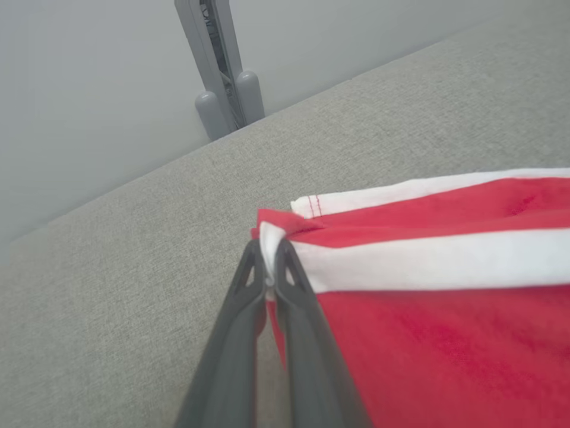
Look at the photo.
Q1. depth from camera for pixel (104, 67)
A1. 35.7 cm

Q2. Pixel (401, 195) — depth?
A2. 16.8 cm

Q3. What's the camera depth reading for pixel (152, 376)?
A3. 14.8 cm

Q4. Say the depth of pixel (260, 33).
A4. 43.3 cm

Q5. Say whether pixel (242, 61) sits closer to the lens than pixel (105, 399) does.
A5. Nope

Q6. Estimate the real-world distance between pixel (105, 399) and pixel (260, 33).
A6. 47.0 cm

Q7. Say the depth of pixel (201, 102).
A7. 46.3 cm

